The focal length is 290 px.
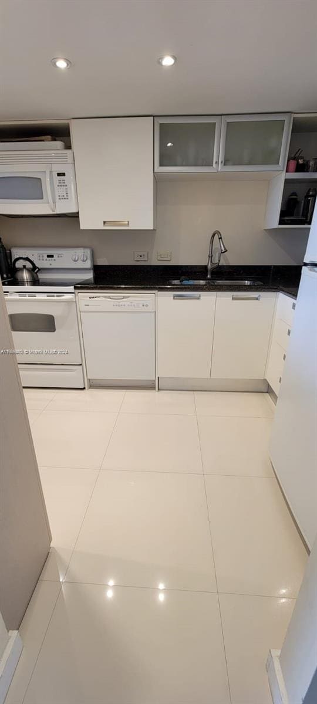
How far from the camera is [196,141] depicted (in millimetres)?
2049

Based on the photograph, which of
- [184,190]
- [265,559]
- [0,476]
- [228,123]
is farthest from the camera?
[184,190]

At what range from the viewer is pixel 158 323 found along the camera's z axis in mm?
2184

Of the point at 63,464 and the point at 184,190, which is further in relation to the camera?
the point at 184,190

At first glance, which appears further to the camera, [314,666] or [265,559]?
[265,559]

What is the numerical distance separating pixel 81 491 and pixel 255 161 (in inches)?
96.0

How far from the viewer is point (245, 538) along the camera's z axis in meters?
1.22

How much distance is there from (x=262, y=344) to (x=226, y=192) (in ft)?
4.33

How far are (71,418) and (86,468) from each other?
52 centimetres

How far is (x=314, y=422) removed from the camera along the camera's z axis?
40.8 inches

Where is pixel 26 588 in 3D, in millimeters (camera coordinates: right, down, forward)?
(-443, 796, 959)

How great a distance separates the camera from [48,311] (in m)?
2.16

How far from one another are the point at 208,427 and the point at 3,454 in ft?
4.53

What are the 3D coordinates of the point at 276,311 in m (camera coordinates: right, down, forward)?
(0.86, -0.29, 2.09)

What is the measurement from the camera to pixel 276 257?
2.52 meters

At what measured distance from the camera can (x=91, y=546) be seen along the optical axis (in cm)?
117

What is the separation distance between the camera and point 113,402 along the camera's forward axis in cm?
224

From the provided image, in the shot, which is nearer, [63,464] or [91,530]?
[91,530]

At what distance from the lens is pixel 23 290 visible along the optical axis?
6.91 ft

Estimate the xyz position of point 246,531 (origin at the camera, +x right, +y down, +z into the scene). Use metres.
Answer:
(0.38, 0.78, 1.25)

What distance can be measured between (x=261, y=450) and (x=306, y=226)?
1645 mm

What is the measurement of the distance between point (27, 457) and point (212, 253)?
7.05ft

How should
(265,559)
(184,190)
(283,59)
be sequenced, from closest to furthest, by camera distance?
(265,559) < (283,59) < (184,190)
